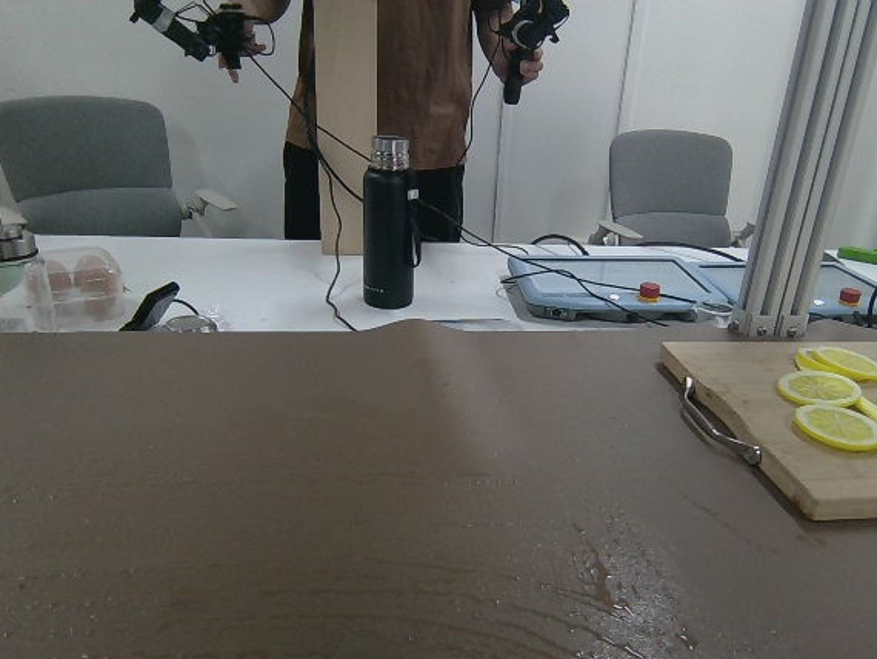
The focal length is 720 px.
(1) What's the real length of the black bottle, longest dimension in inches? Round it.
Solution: 9 inches.
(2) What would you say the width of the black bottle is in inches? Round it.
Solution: 3 inches.
